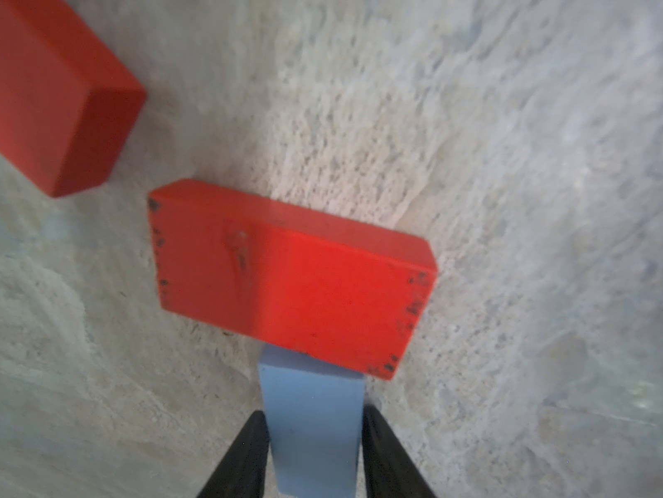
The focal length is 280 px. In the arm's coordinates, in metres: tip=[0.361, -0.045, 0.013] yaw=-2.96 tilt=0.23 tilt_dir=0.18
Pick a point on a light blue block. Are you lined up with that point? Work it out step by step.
Light blue block: pixel (312, 430)
Where the gripper would land: (317, 418)
Error right in the image ≈ 0.002 m
Error up in the image ≈ 0.010 m (measured parallel to the ground, though from here the point appears below the landing spot)
Image right, in the arm's axes = (cos(yaw), sin(yaw)) = (cos(-2.96), sin(-2.96)) = (-0.984, -0.181)
Image up, in the arm's axes = (-sin(yaw), cos(yaw)) = (0.181, -0.984)
Move = error right × image right + error up × image up = 0.002 × (-0.984, -0.181) + 0.010 × (0.181, -0.984) = (0.000, -0.010) m
New position = tip + move = (0.361, -0.045) + (0.000, -0.010) = (0.361, -0.055) m
Distance to move = √(0.000² + (-0.010)²) = 0.010 m
Lined up (within 0.02 m)? 0.010 < 0.02, so yes
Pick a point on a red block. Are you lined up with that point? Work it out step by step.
Red block: pixel (288, 280)
Where the gripper would land: (317, 418)
Error right in the image ≈ -0.002 m
Error up in the image ≈ 0.058 m
Image right, in the arm's axes = (cos(yaw), sin(yaw)) = (cos(-2.96), sin(-2.96)) = (-0.984, -0.181)
Image up, in the arm's axes = (-sin(yaw), cos(yaw)) = (0.181, -0.984)
Move = error right × image right + error up × image up = -0.002 × (-0.984, -0.181) + 0.058 × (0.181, -0.984) = (0.012, -0.057) m
New position = tip + move = (0.361, -0.045) + (0.012, -0.057) = (0.373, -0.102) m
Distance to move = √(0.012² + (-0.057)²) = 0.058 m
Lined up (within 0.02 m)? 0.058 ≥ 0.02, so no
